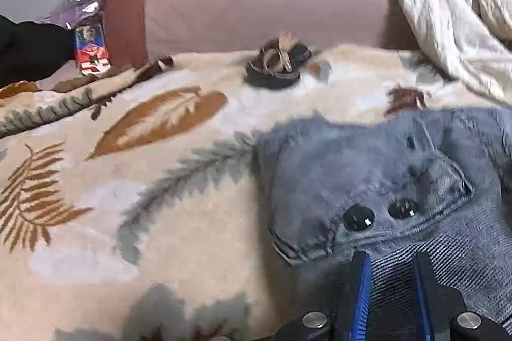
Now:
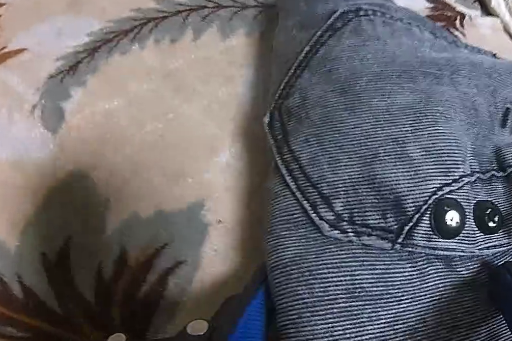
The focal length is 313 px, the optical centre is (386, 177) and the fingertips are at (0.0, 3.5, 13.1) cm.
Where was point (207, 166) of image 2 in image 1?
[243, 268]
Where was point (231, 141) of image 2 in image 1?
[255, 249]
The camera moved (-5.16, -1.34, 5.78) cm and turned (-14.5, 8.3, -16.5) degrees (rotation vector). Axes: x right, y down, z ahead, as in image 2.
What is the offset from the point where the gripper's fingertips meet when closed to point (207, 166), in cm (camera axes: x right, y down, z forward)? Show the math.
Match in image 1: (243, 268)
Lens distortion: too large to triangulate
Depth by eye ≈ 12.0 cm
Right of the camera ≈ -7.8 cm
Down from the camera ≈ -0.5 cm
From the fingertips = (right, down, depth) - fingertips = (-7.8, -0.5, 12.0) - (0.0, 3.5, 13.1) = (-7.8, -4.0, -1.1) cm
Between the fingers? no
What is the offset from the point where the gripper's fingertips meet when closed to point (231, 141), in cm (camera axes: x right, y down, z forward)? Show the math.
Match in image 1: (255, 249)
Lens distortion: too large to triangulate
Depth by eye ≈ 13.0 cm
Right of the camera ≈ -7.1 cm
Down from the camera ≈ -1.6 cm
From the fingertips = (right, down, depth) - fingertips = (-7.1, -1.6, 13.0) - (0.0, 3.5, 13.1) = (-7.1, -5.1, -0.1) cm
Between the fingers? no
